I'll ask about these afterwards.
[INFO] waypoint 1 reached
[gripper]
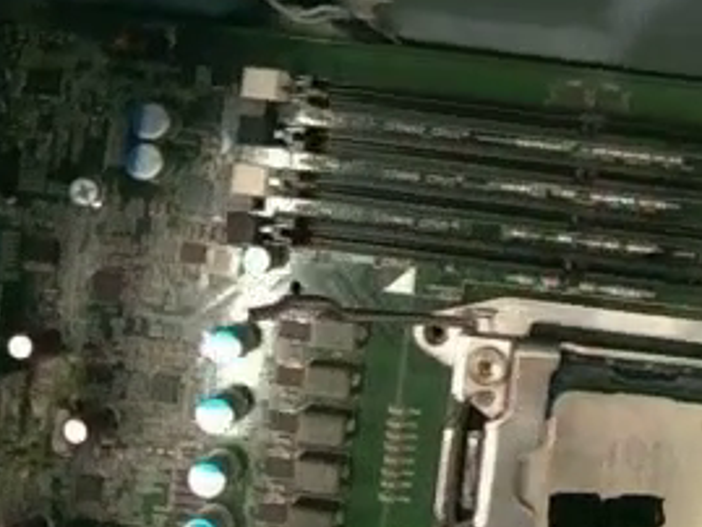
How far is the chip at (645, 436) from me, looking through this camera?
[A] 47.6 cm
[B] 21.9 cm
B
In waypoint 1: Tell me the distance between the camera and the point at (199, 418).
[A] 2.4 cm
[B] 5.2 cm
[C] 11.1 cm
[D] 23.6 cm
D
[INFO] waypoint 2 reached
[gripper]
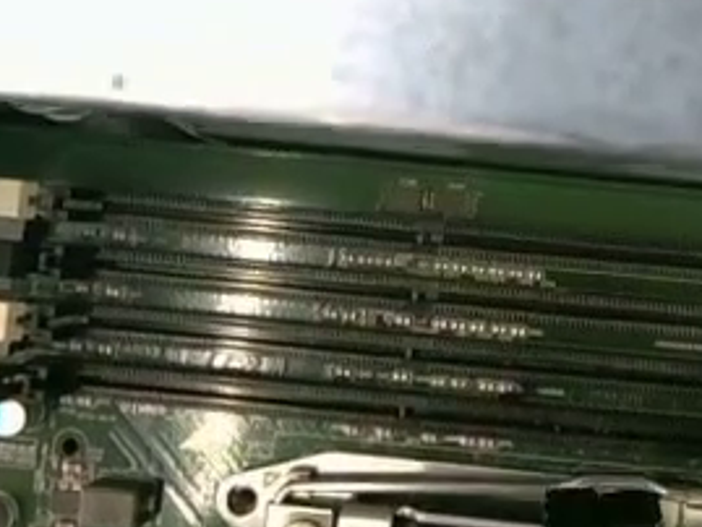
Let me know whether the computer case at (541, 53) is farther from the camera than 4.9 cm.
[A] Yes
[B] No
B
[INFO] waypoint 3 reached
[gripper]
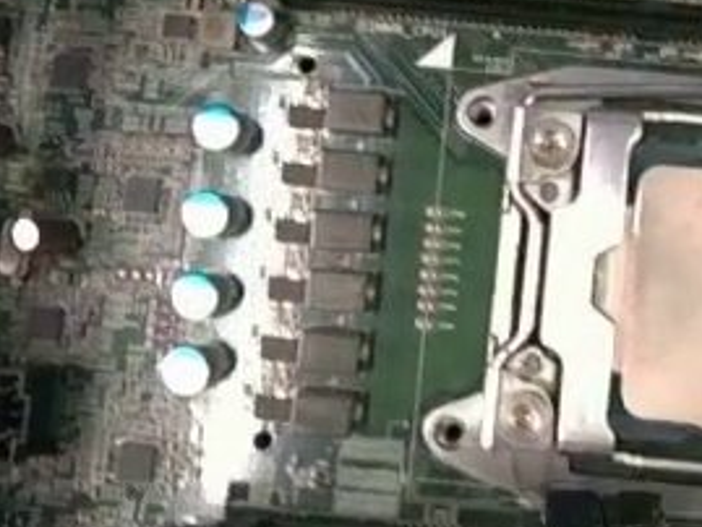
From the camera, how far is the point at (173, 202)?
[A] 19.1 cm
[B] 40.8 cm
A
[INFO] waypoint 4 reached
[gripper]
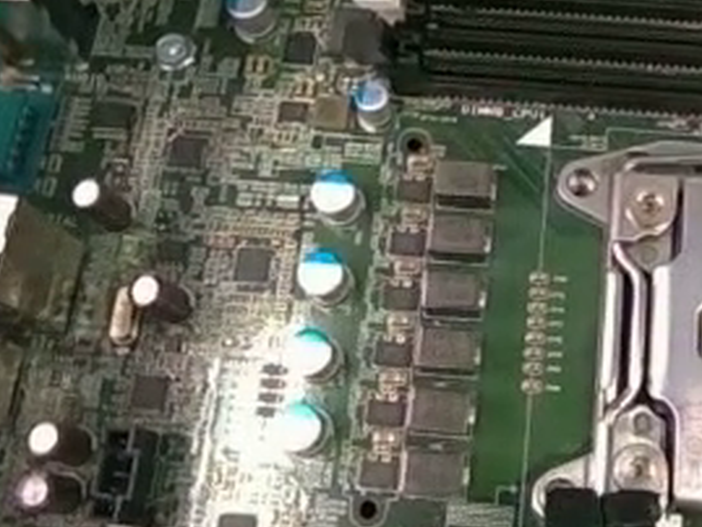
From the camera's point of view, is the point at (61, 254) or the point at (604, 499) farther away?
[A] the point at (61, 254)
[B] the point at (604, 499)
A
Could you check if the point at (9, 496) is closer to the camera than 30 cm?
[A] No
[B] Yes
B
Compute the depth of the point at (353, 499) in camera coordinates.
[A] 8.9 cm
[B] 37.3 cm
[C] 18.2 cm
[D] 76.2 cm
C
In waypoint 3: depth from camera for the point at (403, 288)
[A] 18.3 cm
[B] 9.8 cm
A
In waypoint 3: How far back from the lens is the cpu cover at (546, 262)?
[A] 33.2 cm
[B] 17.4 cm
B
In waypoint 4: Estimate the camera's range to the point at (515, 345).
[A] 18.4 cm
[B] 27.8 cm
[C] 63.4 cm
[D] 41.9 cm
A
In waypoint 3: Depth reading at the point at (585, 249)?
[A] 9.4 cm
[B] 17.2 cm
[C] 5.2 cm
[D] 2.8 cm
B
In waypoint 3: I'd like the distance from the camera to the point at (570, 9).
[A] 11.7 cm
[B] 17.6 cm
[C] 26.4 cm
B
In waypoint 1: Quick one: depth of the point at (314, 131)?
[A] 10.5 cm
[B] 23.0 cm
B
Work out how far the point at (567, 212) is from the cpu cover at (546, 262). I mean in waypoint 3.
0.9 cm
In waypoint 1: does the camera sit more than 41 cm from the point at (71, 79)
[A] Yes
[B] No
B
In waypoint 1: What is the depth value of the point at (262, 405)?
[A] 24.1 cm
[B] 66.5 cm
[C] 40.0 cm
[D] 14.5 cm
A
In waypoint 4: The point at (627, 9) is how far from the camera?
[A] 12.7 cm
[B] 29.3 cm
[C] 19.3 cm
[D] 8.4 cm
C
